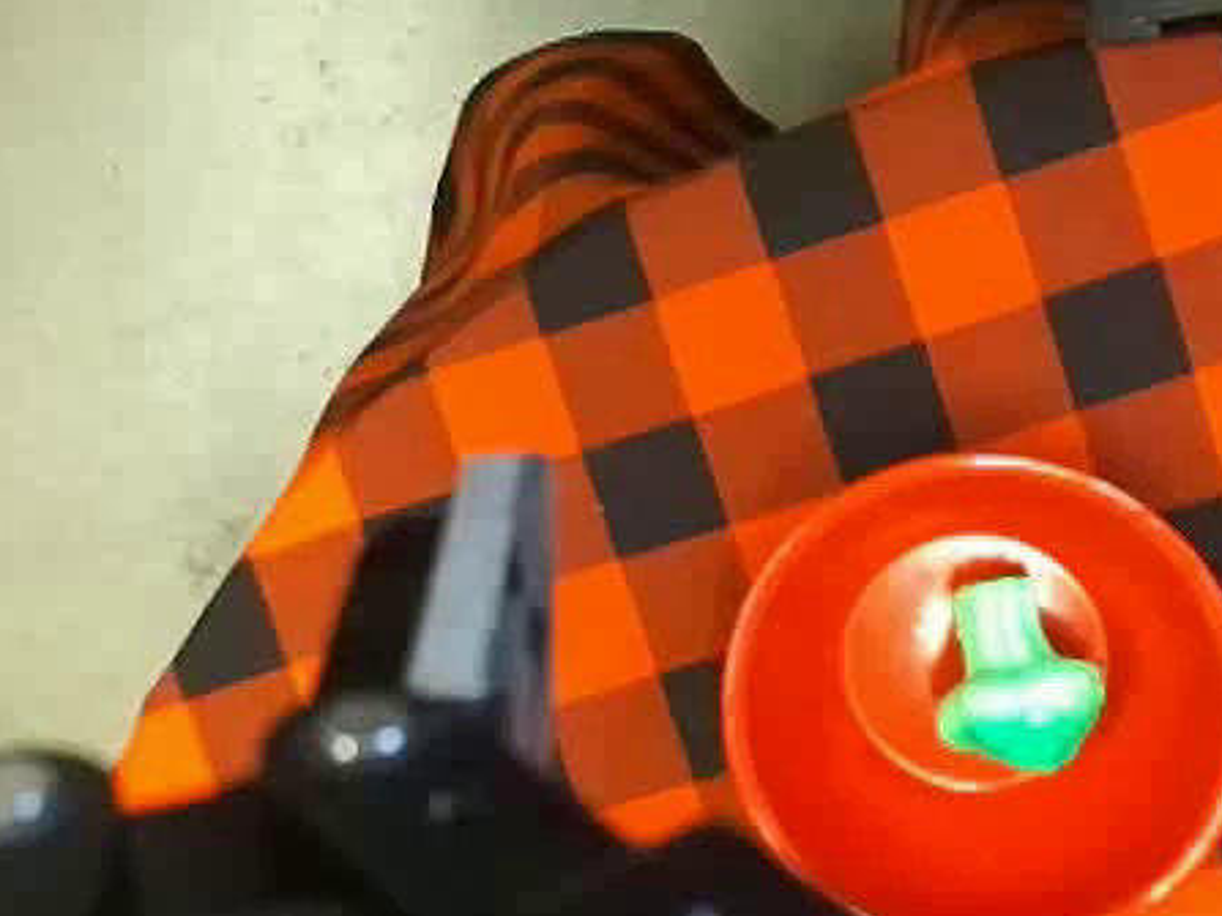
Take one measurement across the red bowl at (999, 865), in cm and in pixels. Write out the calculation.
True size: about 16.7 cm
Edge pixels: (772, 560), (1213, 850)
Size in pixels = sqrt((1213 - 772)^2 + (850 - 560)^2) = 528 px
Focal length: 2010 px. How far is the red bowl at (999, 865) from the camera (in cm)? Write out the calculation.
Distance from the camera = focal length * true size / size in pixels = 2010 * 16.7 / 528 = 63.6 cm
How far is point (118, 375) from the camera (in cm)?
154.5
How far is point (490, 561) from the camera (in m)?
0.138
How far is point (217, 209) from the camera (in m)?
1.519
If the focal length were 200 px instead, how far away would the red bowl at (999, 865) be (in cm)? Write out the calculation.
Distance from the camera = focal length * true size / size in pixels = 200 * 16.7 / 528 = 6.3 cm
